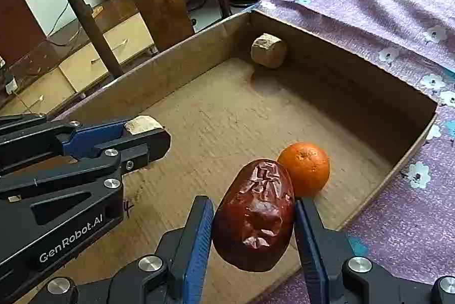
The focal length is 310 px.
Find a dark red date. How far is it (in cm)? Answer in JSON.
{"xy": [253, 221], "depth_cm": 10.9}
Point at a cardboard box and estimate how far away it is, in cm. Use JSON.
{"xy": [228, 112], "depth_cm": 25.5}
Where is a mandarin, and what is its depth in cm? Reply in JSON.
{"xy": [306, 162], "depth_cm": 17.9}
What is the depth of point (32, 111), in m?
1.407
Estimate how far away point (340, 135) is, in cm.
22.0
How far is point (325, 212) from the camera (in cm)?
18.4
